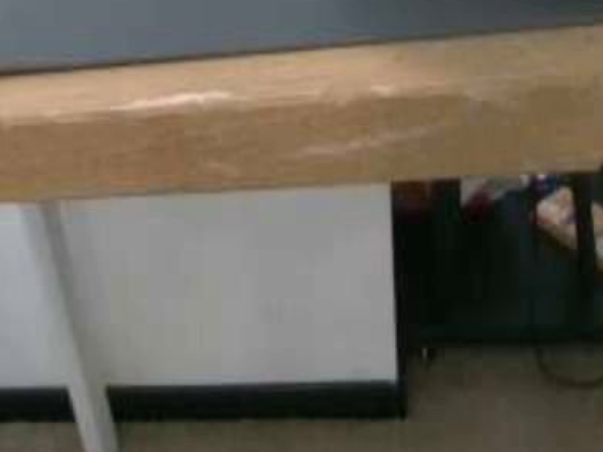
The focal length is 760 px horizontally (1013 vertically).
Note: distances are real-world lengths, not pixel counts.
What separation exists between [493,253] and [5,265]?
77.2 centimetres

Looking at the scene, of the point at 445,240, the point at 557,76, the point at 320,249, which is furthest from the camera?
the point at 445,240

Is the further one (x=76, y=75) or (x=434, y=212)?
(x=434, y=212)

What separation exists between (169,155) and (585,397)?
1.067 m

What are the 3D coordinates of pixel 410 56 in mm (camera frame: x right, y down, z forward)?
(29, -35, 206)

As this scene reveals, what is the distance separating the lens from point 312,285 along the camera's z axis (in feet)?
3.532

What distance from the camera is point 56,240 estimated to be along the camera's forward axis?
1.015 meters

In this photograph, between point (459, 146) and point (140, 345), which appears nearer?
point (459, 146)

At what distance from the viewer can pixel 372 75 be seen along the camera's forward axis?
0.659ft

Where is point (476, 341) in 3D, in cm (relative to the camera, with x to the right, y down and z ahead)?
(26.0, 12.7, 117.8)

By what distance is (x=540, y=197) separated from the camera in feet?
4.452

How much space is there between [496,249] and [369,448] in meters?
0.347

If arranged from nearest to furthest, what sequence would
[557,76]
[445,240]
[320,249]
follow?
[557,76], [320,249], [445,240]

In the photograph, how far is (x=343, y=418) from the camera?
1148mm

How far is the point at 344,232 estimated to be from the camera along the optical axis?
3.415 ft

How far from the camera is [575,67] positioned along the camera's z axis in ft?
0.637

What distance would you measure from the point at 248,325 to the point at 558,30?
92.1 centimetres

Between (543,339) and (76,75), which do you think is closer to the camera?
(76,75)

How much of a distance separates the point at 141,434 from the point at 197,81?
3.294ft

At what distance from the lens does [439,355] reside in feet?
4.009

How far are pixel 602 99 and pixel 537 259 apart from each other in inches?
43.78

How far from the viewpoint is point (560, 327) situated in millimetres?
1159

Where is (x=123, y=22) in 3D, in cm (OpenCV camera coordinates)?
(-5.9, -5.0, 24.1)
